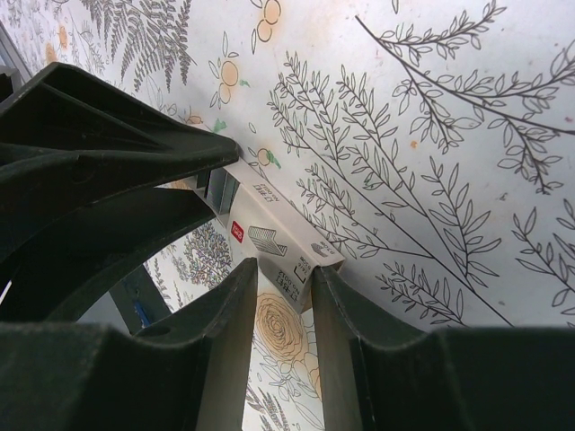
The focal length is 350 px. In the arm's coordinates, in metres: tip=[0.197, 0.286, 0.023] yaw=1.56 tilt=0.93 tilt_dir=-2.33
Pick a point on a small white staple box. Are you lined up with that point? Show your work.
Small white staple box: pixel (268, 231)
Where the gripper would land if lowered vertically: (284, 264)
Gap right in the image ≈ -0.007 m
Gap up in the image ≈ 0.014 m
Image right, in the arm's axes = (cos(yaw), sin(yaw)) = (cos(1.56), sin(1.56)) = (0.011, 1.000)
Image up, in the arm's axes = (-sin(yaw), cos(yaw)) = (-1.000, 0.011)
Move = gap right * image right + gap up * image up = -0.007 * (0.011, 1.000) + 0.014 * (-1.000, 0.011) = (-0.014, -0.007) m
New position = tip + move = (0.197, 0.286) + (-0.014, -0.007) = (0.183, 0.279) m
Distance to move = sqrt((-0.014)^2 + (-0.007)^2) = 0.016 m
Lined up (within 0.02 m)? 0.016 < 0.02, so yes
